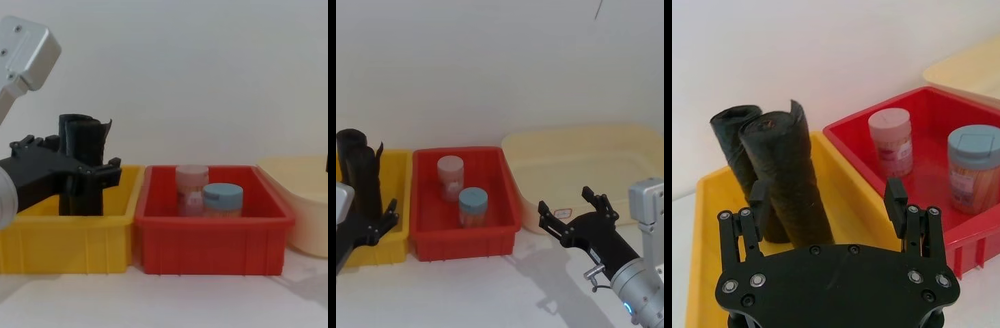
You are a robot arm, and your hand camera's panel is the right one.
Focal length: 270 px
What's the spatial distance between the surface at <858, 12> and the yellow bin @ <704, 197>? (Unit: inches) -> 13.8 in
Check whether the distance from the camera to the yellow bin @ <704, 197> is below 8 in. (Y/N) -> N
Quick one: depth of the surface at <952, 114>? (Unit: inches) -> 14.8 in
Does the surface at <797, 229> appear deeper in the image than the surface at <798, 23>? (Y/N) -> N
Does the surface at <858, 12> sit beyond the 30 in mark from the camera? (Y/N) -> N
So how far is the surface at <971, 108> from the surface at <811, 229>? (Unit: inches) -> 9.7 in
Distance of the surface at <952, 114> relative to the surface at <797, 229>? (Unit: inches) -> 10.5 in
